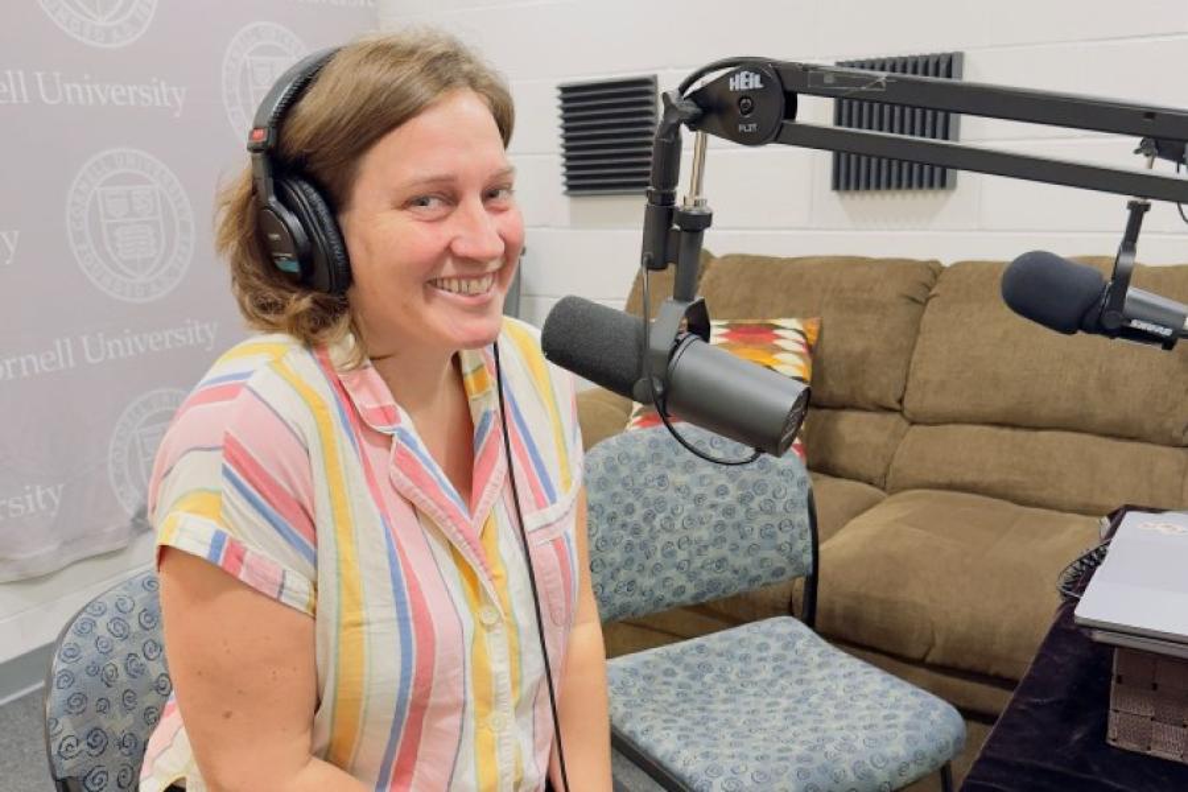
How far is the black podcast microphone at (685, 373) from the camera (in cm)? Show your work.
Edges: (548, 314), (803, 421)
Real size parallel to the image plane ≈ 19.6 cm
Size in the image = √((803 − 548)² + (421 − 314)²) = 277 px
Focal length ≈ 1060 px
Depth = focal length × real size / size in the image = 1060 × 19.6 / 277 = 75.0 cm
